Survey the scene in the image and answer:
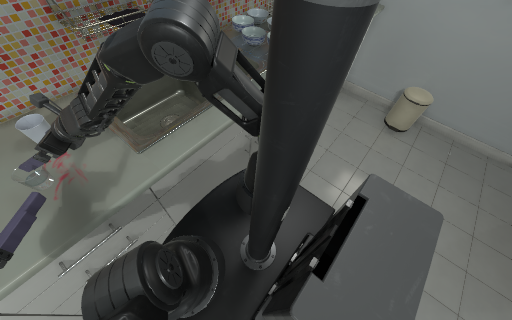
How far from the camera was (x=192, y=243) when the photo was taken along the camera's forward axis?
1.486ft

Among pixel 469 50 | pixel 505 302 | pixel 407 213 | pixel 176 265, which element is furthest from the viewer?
pixel 469 50

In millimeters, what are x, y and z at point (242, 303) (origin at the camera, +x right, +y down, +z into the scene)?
(-29, 309, 465)

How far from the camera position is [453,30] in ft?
5.606

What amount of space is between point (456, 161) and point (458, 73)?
77.9 cm

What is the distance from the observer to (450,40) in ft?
5.754

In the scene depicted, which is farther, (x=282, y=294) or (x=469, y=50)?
(x=469, y=50)

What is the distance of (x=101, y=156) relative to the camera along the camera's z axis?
0.784 metres

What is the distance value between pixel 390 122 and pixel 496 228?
3.757 feet

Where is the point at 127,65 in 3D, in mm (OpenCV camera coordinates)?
(-187, -138, 315)

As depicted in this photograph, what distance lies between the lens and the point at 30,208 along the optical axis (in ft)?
1.191

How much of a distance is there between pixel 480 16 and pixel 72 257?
9.067ft

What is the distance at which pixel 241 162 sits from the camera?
4.498ft

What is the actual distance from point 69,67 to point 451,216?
8.393 ft

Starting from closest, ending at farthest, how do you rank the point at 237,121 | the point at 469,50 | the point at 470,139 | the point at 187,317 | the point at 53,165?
the point at 237,121 < the point at 187,317 < the point at 53,165 < the point at 469,50 < the point at 470,139

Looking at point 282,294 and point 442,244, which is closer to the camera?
point 282,294

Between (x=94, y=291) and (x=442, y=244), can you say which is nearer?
(x=94, y=291)

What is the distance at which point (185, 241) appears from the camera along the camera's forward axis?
440mm

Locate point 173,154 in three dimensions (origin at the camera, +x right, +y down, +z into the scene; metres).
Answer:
(-0.309, -0.021, 0.809)

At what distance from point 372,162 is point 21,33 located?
225.6 cm

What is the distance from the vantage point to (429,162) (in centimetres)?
197.2

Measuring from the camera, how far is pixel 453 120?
2073 mm

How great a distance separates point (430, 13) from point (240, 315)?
2.440m
